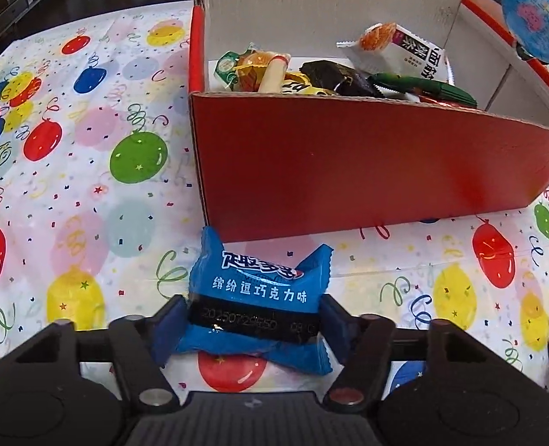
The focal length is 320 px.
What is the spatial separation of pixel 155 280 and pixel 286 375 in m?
0.090

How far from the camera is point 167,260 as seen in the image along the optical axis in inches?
7.14

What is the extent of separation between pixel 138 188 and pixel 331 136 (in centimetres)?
14.2

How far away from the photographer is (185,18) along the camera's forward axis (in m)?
0.347

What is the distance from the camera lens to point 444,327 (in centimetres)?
8.8

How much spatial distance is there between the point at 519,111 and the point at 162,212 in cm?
31.2

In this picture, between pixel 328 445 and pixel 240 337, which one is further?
pixel 240 337

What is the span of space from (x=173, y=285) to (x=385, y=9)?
0.316m

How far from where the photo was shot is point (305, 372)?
156 mm

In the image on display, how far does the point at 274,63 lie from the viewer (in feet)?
0.608

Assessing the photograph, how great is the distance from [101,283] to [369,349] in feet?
0.507

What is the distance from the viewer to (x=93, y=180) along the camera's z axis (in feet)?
0.677

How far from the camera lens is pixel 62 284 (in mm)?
165

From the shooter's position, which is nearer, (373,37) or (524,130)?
(524,130)

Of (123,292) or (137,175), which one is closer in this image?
(123,292)

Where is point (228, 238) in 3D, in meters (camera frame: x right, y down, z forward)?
(-0.026, 0.009, 0.185)

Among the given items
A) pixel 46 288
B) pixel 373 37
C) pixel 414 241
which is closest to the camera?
pixel 46 288

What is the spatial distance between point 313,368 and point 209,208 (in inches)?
3.64

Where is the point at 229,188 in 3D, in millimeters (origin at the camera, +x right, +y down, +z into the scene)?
(-20, -15, 143)

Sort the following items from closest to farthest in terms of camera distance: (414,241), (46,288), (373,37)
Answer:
(46,288), (414,241), (373,37)

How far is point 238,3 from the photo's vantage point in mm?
242

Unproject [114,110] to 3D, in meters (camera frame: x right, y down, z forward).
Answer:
(-0.137, -0.098, 0.246)

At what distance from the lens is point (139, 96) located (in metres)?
0.257
